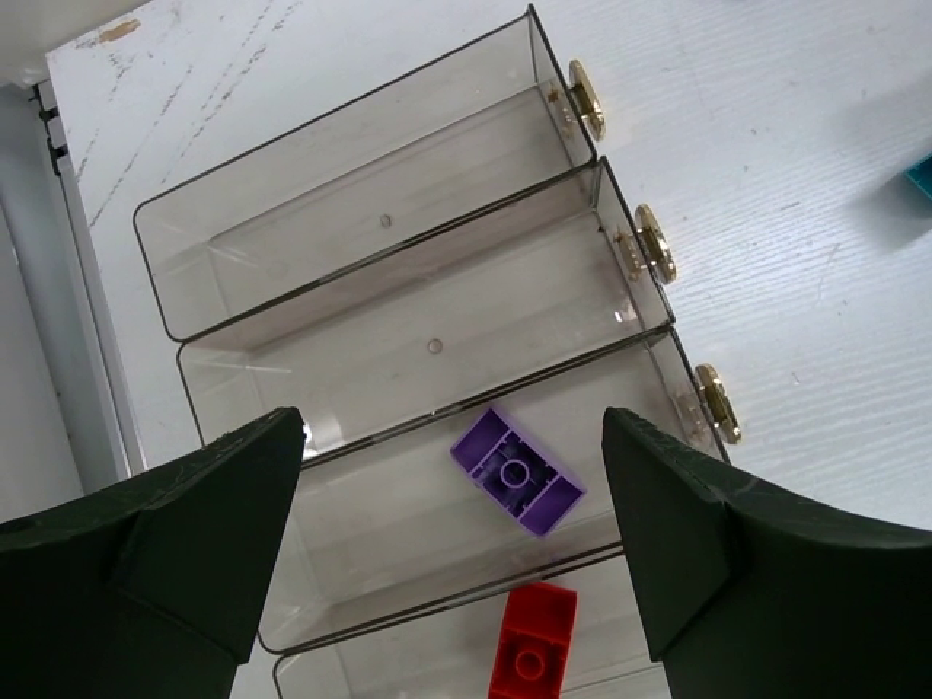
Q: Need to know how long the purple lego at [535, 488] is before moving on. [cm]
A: 6.2 centimetres.
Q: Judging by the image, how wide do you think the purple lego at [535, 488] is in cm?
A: 3.2 centimetres.
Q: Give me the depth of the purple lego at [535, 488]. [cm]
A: 27.0 centimetres.
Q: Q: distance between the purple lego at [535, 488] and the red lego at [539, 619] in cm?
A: 6.0 centimetres.
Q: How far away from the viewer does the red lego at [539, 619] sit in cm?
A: 26.2 centimetres.
